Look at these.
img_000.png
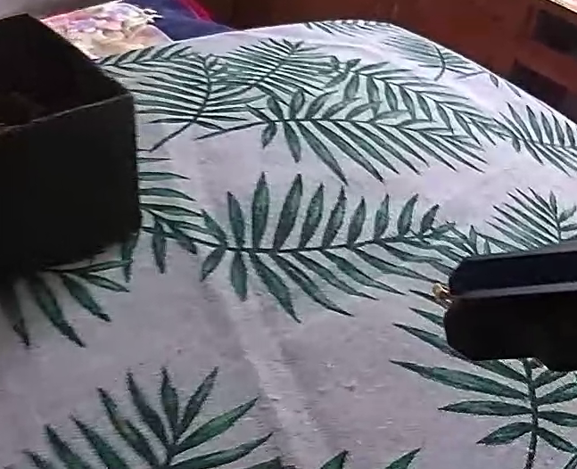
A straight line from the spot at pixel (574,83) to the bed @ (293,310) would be 123 cm long.
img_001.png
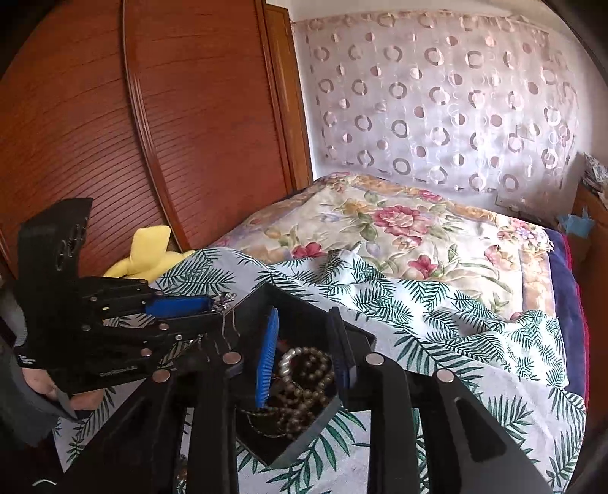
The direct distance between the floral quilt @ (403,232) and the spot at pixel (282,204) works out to 58 cm.
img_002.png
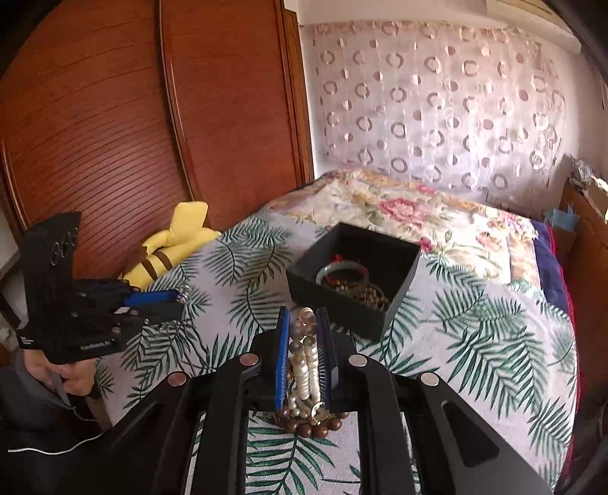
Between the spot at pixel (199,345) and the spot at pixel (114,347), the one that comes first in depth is the spot at pixel (114,347).
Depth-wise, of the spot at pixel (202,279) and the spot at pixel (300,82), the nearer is the spot at pixel (202,279).
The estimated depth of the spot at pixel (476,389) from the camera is 16 cm.
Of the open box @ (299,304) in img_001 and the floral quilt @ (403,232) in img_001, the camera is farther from the floral quilt.
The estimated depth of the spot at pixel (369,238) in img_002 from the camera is 32 cm.
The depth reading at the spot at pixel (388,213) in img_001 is 99 cm.
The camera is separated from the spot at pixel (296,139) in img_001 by 191 cm.
